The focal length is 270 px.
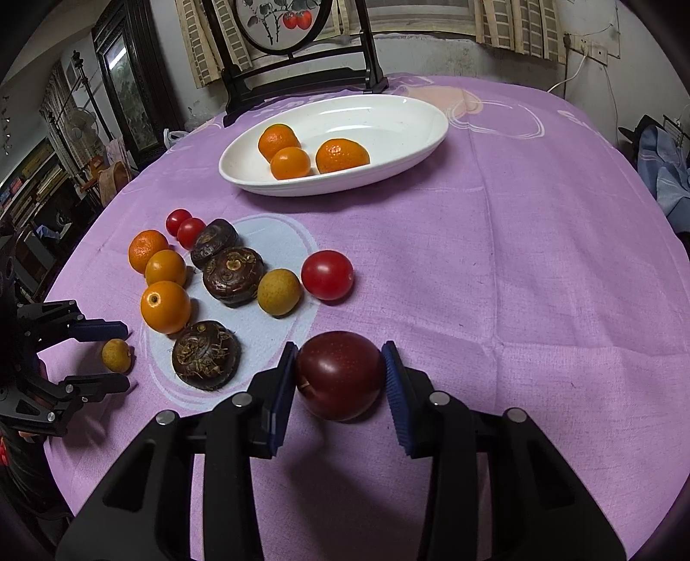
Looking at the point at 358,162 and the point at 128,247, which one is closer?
the point at 358,162

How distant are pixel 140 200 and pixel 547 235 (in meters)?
0.531

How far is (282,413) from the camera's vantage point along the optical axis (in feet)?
0.261

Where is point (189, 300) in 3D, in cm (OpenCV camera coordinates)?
(-10.5, 1.3, 16.2)

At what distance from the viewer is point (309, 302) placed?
15.8cm

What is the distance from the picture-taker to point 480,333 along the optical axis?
12.2 centimetres

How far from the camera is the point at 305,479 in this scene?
9.6 cm

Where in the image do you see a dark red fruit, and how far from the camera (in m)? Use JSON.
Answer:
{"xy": [340, 374], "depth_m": 0.093}

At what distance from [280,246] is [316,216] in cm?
3.8

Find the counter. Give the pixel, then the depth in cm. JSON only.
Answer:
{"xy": [539, 281], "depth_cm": 12.9}

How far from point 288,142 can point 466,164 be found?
6.76 inches

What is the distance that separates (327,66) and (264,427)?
4.137ft

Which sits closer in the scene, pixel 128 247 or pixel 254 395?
pixel 254 395

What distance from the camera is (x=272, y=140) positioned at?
225 millimetres

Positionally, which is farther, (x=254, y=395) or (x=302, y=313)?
(x=302, y=313)

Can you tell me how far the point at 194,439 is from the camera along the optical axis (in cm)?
6.1

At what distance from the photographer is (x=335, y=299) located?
0.155m

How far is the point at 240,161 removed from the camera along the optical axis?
275mm

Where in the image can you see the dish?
(431, 134)

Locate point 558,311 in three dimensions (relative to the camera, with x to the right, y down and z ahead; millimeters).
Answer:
(124, 17, 114)
